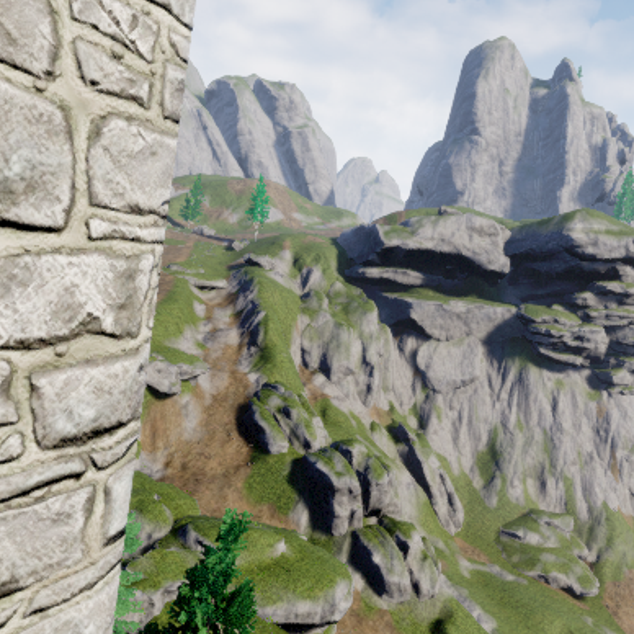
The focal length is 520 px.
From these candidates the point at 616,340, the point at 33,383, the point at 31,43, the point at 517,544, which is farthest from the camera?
the point at 616,340

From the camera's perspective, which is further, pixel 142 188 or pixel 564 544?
pixel 564 544

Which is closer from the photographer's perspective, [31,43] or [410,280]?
[31,43]

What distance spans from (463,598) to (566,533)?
2267 centimetres

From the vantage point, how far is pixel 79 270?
3216mm

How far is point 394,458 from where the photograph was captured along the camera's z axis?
62.8 metres

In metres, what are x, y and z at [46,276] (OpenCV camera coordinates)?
(-1.46, -0.24, 3.08)

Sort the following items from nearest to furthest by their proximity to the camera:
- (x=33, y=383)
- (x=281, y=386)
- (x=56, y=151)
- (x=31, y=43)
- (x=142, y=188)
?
(x=31, y=43) → (x=56, y=151) → (x=33, y=383) → (x=142, y=188) → (x=281, y=386)

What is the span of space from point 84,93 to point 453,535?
66764 mm

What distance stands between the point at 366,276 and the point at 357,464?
130 feet

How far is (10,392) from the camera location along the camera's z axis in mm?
3101

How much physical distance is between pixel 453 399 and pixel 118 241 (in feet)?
240

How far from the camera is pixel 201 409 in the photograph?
48.8 metres

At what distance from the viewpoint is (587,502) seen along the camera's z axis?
6666cm

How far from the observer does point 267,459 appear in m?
44.8

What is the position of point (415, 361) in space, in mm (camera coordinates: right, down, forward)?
(14533, 6226, 74135)

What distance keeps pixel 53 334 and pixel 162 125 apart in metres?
1.44

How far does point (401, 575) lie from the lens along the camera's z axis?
3781 cm

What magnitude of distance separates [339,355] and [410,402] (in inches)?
546

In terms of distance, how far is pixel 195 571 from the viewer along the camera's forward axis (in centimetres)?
1284

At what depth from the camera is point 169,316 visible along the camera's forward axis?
184ft

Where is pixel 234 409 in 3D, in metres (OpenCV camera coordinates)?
(-7.09, 8.20, 49.93)

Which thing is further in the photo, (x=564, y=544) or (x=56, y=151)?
(x=564, y=544)
